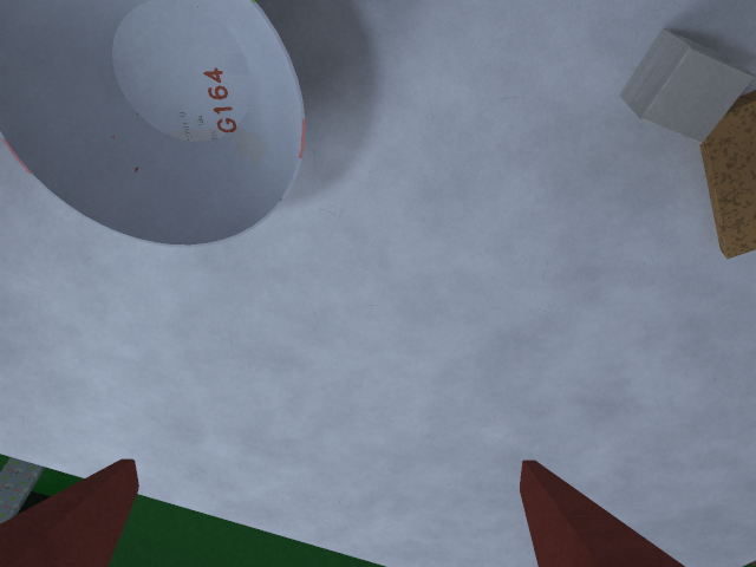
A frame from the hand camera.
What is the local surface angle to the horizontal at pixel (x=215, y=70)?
~0 degrees

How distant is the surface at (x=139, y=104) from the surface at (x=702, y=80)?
~29 cm

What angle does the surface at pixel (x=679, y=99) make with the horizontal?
~0 degrees

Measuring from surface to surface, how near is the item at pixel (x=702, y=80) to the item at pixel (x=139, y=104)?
~16 cm

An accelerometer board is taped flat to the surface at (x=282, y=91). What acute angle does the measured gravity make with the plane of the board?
~34 degrees

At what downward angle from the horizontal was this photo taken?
~52 degrees

